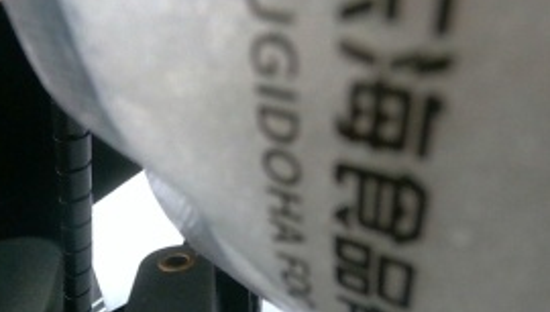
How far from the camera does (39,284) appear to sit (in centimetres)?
19.9

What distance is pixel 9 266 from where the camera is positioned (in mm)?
209

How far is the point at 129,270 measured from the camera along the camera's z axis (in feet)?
0.994

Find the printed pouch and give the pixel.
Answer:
(471, 129)

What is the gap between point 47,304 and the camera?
0.191 meters

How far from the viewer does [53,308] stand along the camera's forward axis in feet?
0.637

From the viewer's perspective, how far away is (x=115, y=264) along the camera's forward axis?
1.020 feet

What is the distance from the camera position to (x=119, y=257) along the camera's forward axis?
314 mm

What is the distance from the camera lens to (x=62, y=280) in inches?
8.08
